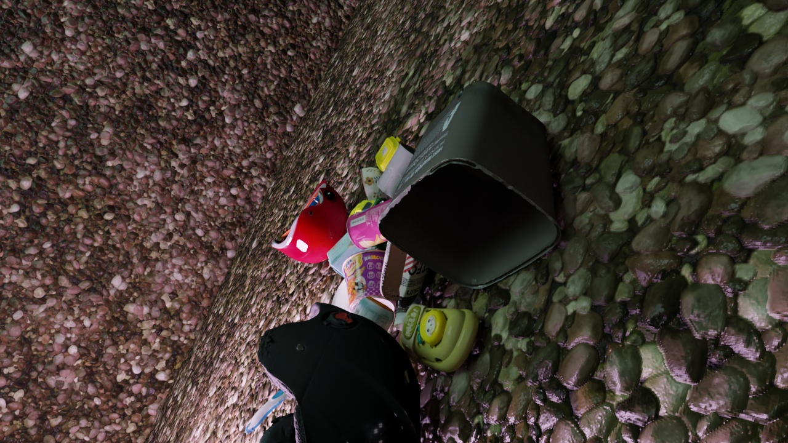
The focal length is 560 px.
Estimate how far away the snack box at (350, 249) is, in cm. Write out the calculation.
Opposite edges: (378, 198), (336, 272)
Real size ≈ 18.5 cm
Apparent size = √((378 − 336)² + (272 − 198)²) = 85 px
Distance = focal length × real size ÷ apparent size = 560 × 18.5 ÷ 85 = 121.9 cm
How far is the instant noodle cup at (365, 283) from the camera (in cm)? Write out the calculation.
Opposite edges: (352, 255), (352, 310)
Real size ≈ 10.4 cm
Apparent size = 310 − 255 = 55 px
Distance = focal length × real size ÷ apparent size = 560 × 10.4 ÷ 55 = 105.9 cm
